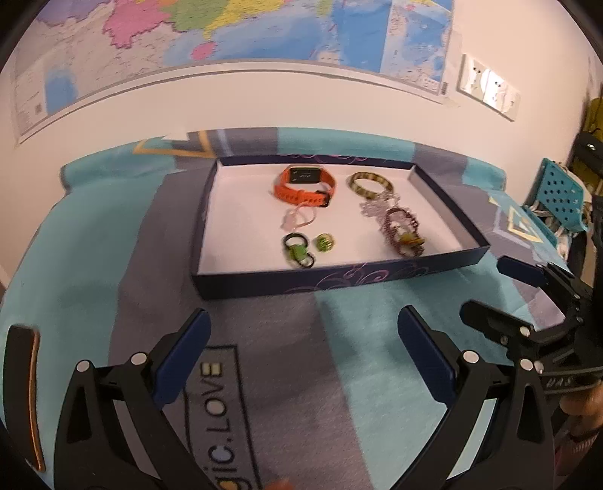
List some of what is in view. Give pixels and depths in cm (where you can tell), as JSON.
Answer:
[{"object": "black-and-orange strip", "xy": [23, 392]}, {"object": "shallow dark-blue box", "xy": [339, 277], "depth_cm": 17.0}, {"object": "teal-and-grey cloth", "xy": [339, 377], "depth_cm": 13.2}, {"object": "small green ring", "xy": [324, 241]}, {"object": "green-and-black clip", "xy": [299, 250], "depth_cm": 19.4}, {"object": "pale pink ring", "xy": [298, 219]}]

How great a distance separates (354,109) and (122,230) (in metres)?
0.377

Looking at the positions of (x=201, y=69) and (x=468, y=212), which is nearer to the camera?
(x=201, y=69)

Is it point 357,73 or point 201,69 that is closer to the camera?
point 201,69

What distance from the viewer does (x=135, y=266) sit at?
172 mm

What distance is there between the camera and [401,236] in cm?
22.3

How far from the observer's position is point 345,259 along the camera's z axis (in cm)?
20.5

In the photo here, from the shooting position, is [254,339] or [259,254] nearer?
[254,339]

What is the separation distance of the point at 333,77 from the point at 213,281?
0.333m

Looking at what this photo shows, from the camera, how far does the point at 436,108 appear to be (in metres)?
0.338

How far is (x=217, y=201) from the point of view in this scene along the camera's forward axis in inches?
9.68

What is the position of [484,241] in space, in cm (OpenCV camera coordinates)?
(20.9, -0.2, 20.7)

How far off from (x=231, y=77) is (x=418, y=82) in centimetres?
31.5

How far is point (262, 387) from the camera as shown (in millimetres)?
123

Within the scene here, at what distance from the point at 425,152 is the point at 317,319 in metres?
0.396

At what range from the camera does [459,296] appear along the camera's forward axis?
18.5 centimetres

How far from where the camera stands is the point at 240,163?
0.277m

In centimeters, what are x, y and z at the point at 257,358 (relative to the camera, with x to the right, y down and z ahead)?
(-3.0, 7.5, 13.7)
